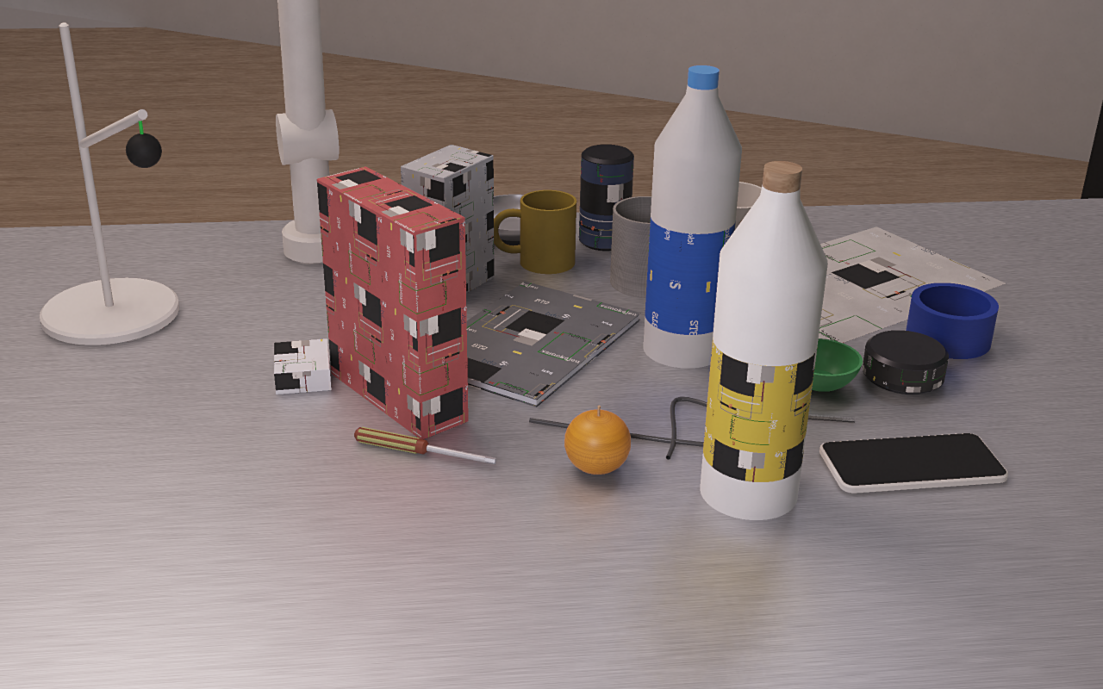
Q1. Find the depth of the bottle located at (763, 353).
A. 1.78 metres B. 0.36 metres C. 1.05 metres D. 0.62 metres
A1. C

Q2. Find the depth of the spot at pixel (711, 305).
A. 0.69 metres B. 1.34 metres
A2. B

Q3. Find the depth of the phone located at (912, 462).
A. 2.03 metres B. 1.20 metres
A3. B

